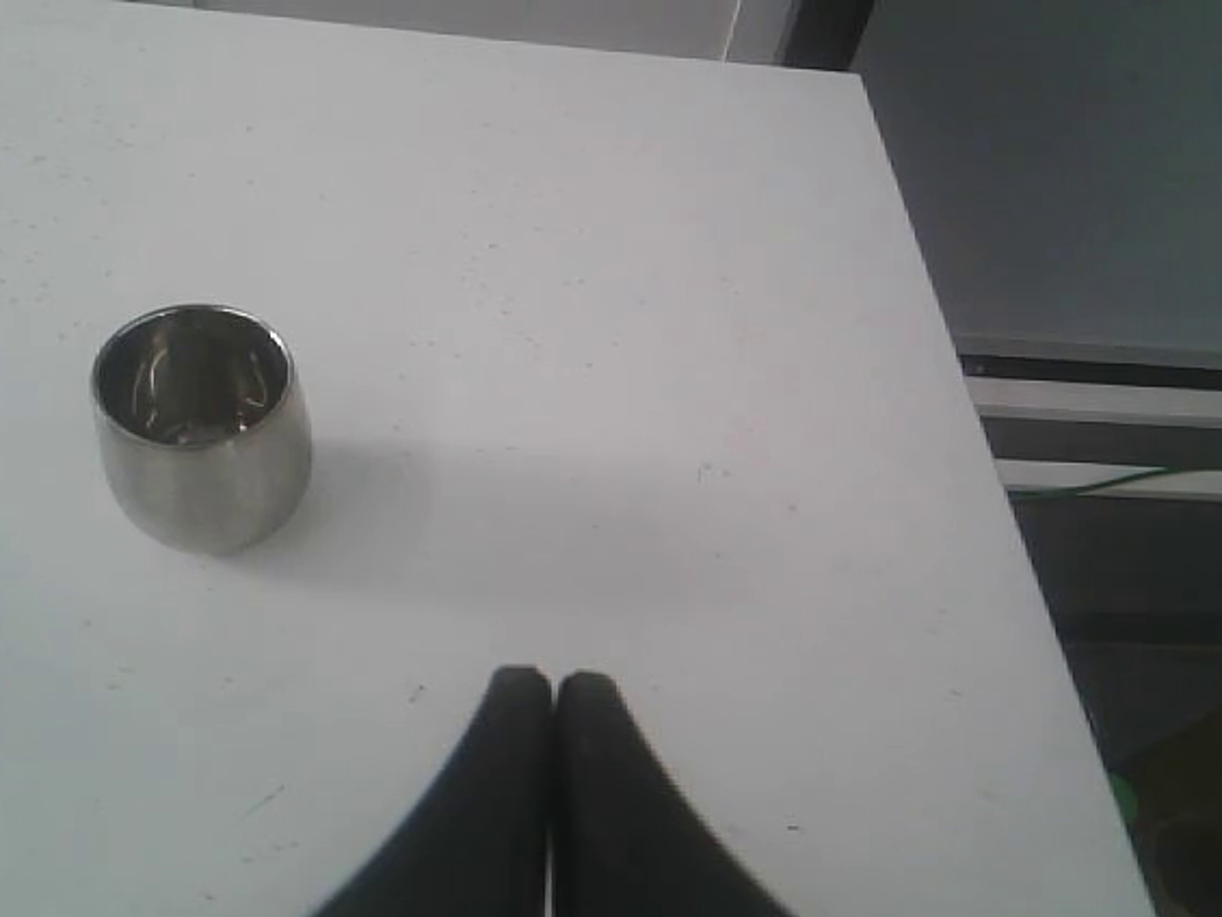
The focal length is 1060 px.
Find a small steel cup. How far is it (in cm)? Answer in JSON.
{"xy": [171, 466], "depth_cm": 36.1}
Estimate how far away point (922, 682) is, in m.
0.419
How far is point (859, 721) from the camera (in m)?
0.406
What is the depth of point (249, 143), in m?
0.567
